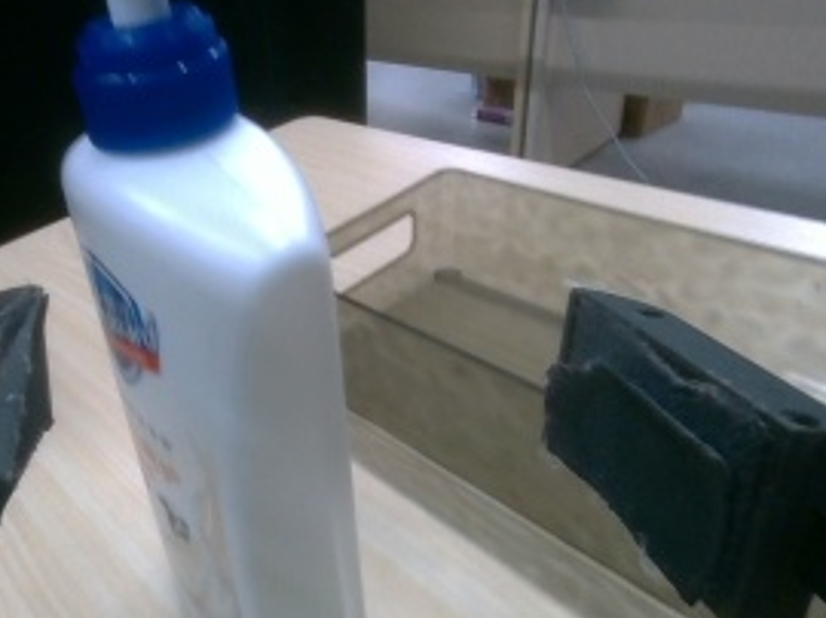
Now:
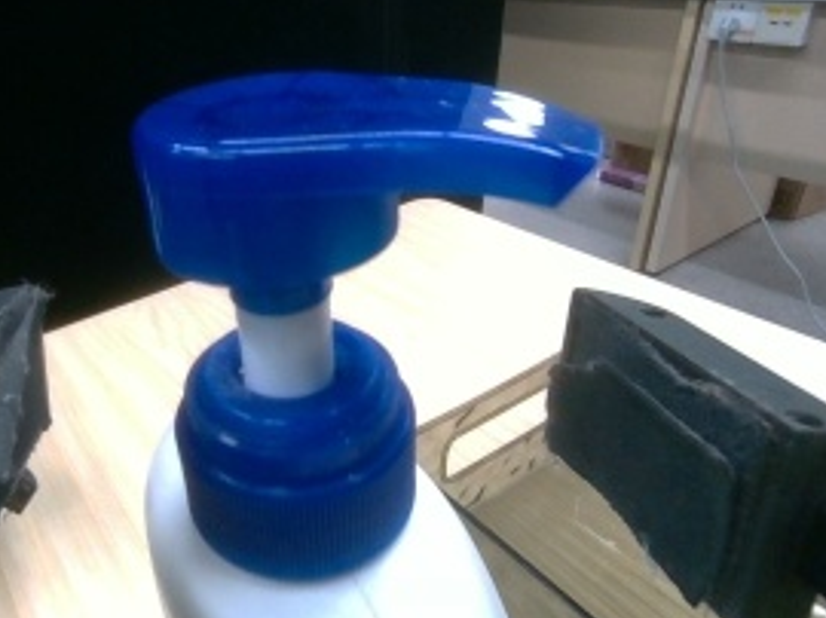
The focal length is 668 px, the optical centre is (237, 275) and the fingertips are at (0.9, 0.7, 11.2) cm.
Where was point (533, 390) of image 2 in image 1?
[397, 216]
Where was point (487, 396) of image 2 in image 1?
[350, 223]
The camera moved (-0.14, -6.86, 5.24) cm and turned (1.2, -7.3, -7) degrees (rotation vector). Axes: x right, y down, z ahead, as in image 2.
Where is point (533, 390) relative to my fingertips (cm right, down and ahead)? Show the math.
Same point in image 1: (397, 216)
Lens distortion: small
With the camera's turn undone = (397, 216) rotated by (-1.2, 7.3, 7) degrees = (495, 254)
Disparity in y = 254 - 390 = -136 px
Pixels from centre = 254 - 275 = -21 px
Depth = (focal length * move down - pixels from centre * move ahead) / disparity = (668 * (-6.86) - (-21) * 5.24) / (-136) = (-4582.48 - (-110.04)) / (-136) = -4472.44 / (-136) = 32.9 cm
Right of the camera = (x - centre x) * depth / focal length = (533 - 237) * 32.9 / 668 = 14.6 cm
Down from the camera = (y - centre y) * depth / focal length = (390 - 275) * 32.9 / 668 = 5.7 cm
From the fingertips = (right, down, depth) - fingertips = (14.6, 5.7, 32.9) - (0.9, 0.7, 11.2) = (13.7, 5.0, 21.7) cm
Between the fingers? no
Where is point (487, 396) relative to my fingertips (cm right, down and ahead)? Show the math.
Same point in image 1: (350, 223)
Lens distortion: small
With the camera's turn undone = (350, 223) rotated by (-1.2, 7.3, 7) degrees = (444, 256)
Disparity in y = 256 - 396 = -140 px
Pixels from centre = 256 - 275 = -19 px
Depth = (focal length * move down - pixels from centre * move ahead) / disparity = (668 * (-6.86) - (-19) * 5.24) / (-140) = (-4582.48 - (-99.56)) / (-140) = -4482.92 / (-140) = 32.0 cm
Right of the camera = (x - centre x) * depth / focal length = (487 - 237) * 32.0 / 668 = 12.0 cm
Down from the camera = (y - centre y) * depth / focal length = (396 - 275) * 32.0 / 668 = 5.8 cm
From the fingertips = (right, down, depth) - fingertips = (12.0, 5.8, 32.0) - (0.9, 0.7, 11.2) = (11.1, 5.1, 20.8) cm
Between the fingers? no
